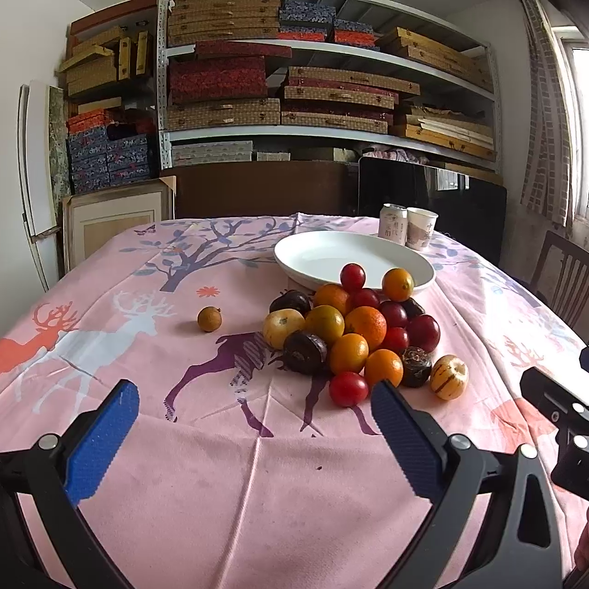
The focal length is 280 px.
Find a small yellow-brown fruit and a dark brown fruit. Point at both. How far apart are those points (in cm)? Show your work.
Small yellow-brown fruit: pixel (210, 319), depth ≈ 30.1 cm
Dark brown fruit: pixel (305, 352), depth ≈ 23.6 cm
Gap across the image ≈ 9.3 cm
Depth gap = 30.1 - 23.6 = 6.5 cm
Straight-line distance = √(gap across the image² + depth gap²) = √(9.3² + 6.5²) = 11.3 cm
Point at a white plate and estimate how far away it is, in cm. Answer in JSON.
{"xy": [313, 256], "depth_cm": 47.3}
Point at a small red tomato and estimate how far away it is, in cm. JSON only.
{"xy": [349, 387], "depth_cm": 20.5}
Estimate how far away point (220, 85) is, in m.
0.943
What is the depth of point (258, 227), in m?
0.657
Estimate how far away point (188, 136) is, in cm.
114.1
